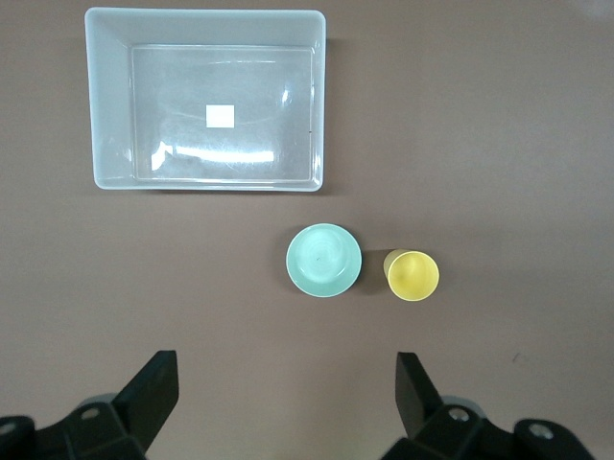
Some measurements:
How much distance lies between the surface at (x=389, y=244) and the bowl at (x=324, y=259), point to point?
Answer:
About 11 cm.
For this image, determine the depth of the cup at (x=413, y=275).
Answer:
About 60 cm.
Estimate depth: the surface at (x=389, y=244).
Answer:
About 64 cm.
